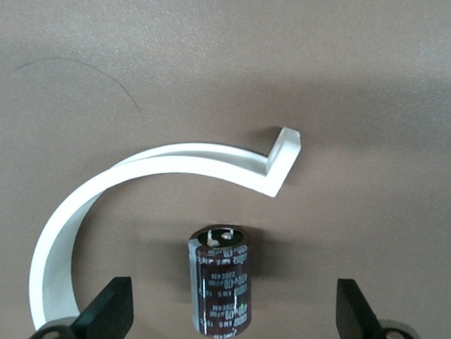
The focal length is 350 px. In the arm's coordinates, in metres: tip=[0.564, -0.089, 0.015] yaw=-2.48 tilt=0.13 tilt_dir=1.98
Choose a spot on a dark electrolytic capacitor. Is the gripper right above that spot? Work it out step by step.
Dark electrolytic capacitor: at (218, 247)
Where the gripper would land: (234, 297)
Error right in the picture ≈ -0.007 m
Error up in the picture ≈ 0.027 m
Picture right, in the arm's axes = (cos(yaw), sin(yaw)) = (cos(-2.48), sin(-2.48)) = (-0.789, -0.614)
Picture up, in the arm's axes = (-sin(yaw), cos(yaw)) = (0.614, -0.789)
Move = error right · picture right + error up · picture up = -0.007 · (-0.789, -0.614) + 0.027 · (0.614, -0.789) = (0.022, -0.017) m
New position = tip + move = (0.564, -0.089) + (0.022, -0.017) = (0.586, -0.106) m
Distance to move = √(0.022² + (-0.017)²) = 0.028 m
Lined up (within 0.02 m)? 0.028 ≥ 0.02, so no
